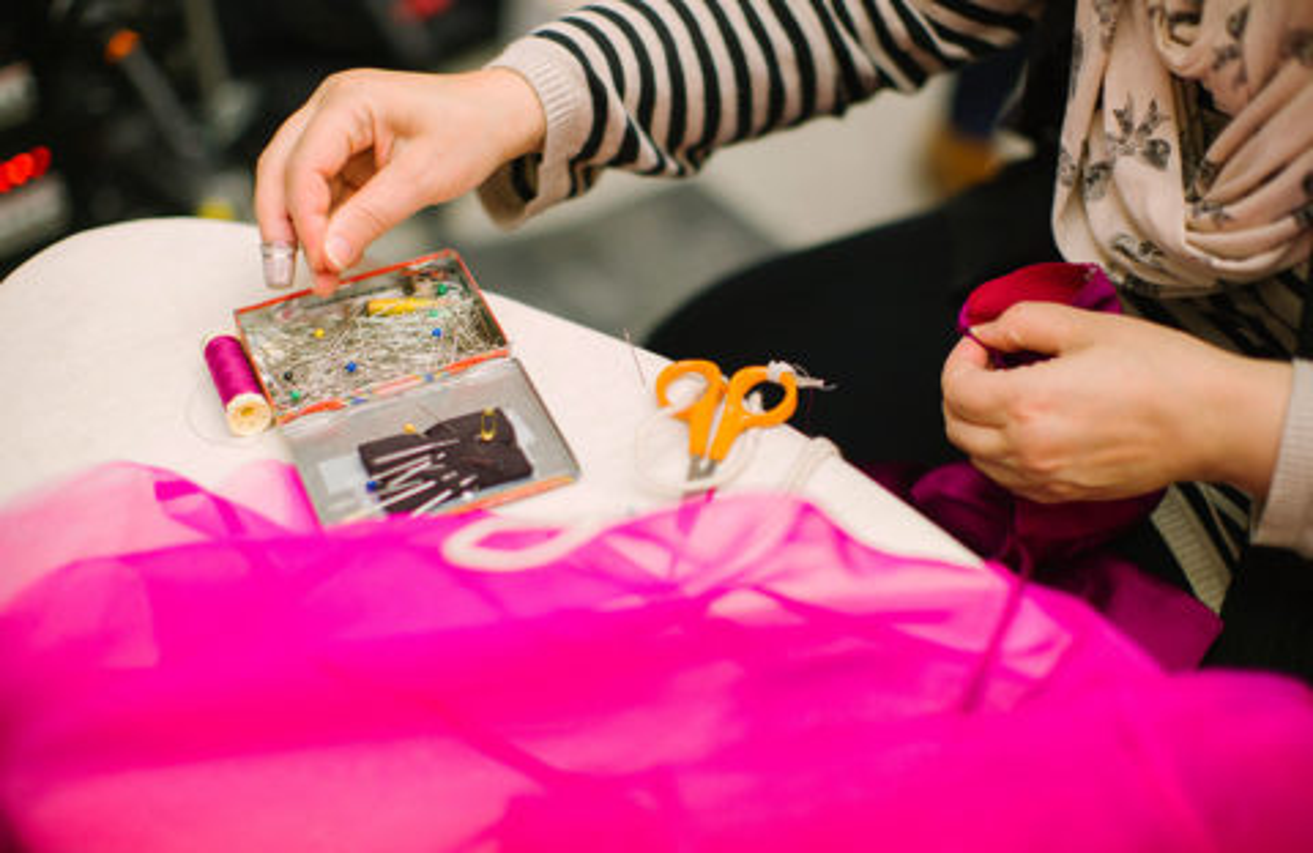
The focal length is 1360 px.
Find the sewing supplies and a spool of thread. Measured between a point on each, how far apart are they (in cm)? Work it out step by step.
Sewing supplies: at (400, 389), depth ≈ 61.9 cm
Spool of thread: at (236, 386), depth ≈ 60.5 cm
Difference in the image plane ≈ 7.0 cm
Depth difference = 61.9 - 60.5 = 1.4 cm
Straight-line distance = sqrt(difference in the image plane^2 + depth difference^2) = sqrt(7.0^2 + 1.4^2) = 7.1 cm
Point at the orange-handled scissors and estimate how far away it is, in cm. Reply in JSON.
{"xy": [734, 408], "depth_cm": 60.0}
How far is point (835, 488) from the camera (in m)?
0.584
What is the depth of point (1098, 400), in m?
0.559
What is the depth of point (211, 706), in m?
0.490
